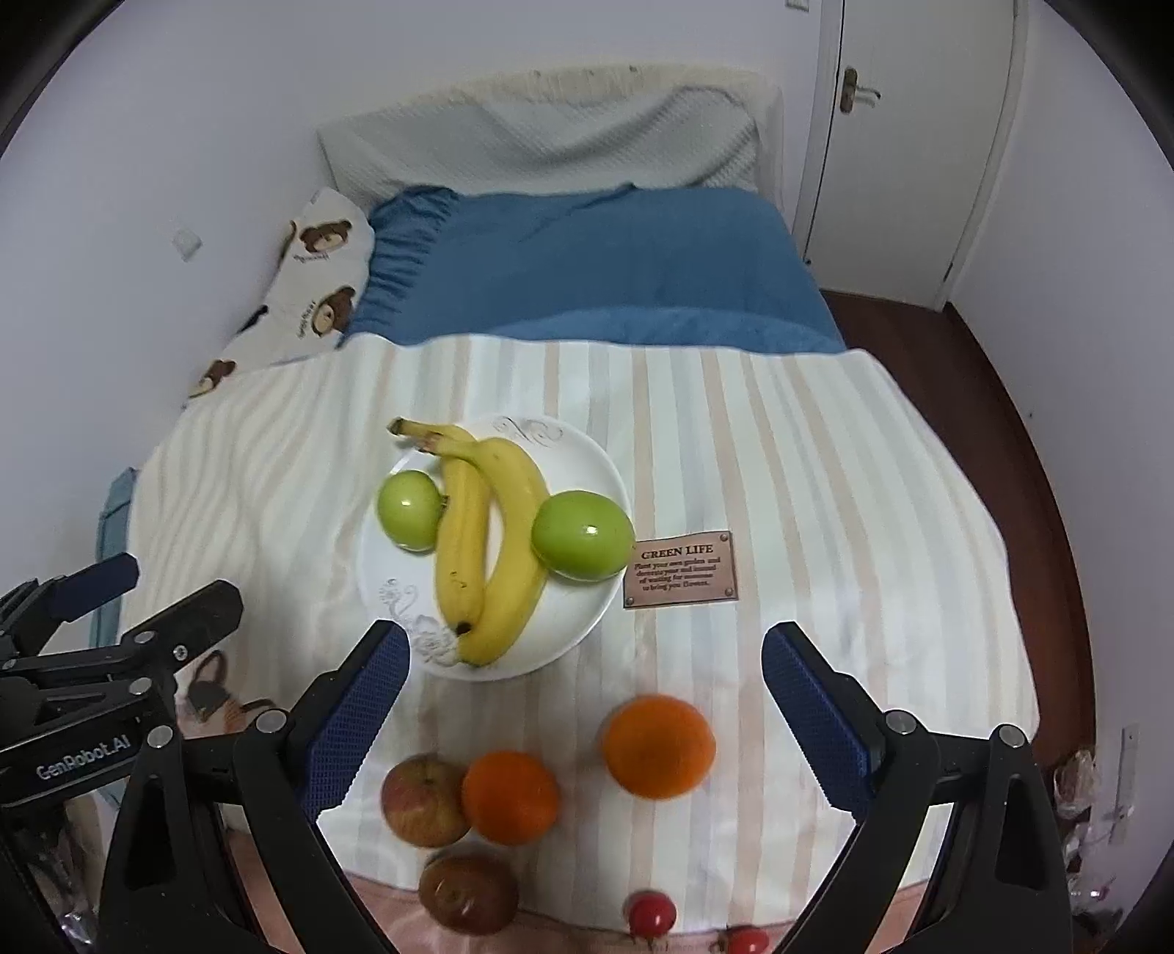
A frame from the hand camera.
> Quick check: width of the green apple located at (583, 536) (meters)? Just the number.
0.061
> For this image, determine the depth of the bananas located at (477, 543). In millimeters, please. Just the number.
284
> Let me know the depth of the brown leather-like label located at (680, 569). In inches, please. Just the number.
11.1
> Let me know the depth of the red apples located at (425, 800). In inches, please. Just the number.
8.5
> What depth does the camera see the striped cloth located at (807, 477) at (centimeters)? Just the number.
29.7
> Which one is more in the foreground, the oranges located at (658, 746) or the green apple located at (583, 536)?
oranges
